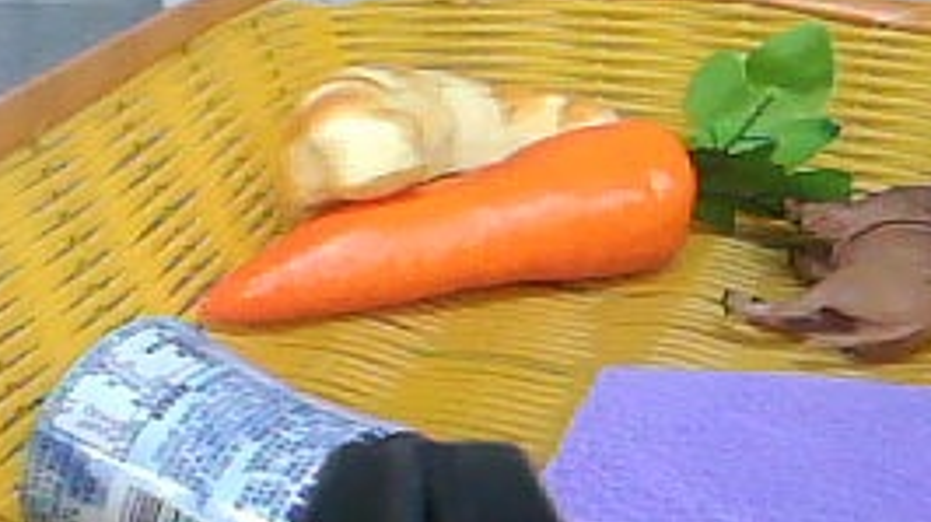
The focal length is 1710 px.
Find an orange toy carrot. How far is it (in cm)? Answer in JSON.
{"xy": [593, 204], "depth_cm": 45.2}
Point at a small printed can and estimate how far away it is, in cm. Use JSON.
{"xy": [173, 453], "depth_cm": 29.0}
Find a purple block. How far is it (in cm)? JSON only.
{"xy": [764, 520], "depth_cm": 23.3}
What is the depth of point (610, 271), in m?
0.460
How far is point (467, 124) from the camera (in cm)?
48.3
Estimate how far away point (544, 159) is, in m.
0.466
